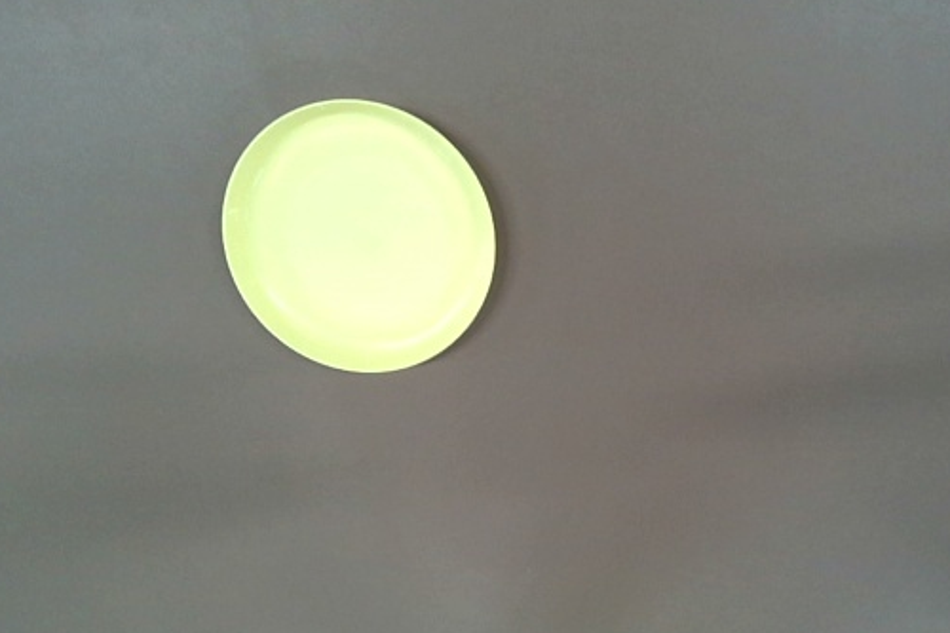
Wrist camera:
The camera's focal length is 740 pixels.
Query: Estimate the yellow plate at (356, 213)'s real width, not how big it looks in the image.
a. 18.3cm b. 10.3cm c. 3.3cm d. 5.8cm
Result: a
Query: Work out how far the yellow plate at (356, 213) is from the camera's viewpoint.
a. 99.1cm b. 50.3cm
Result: b
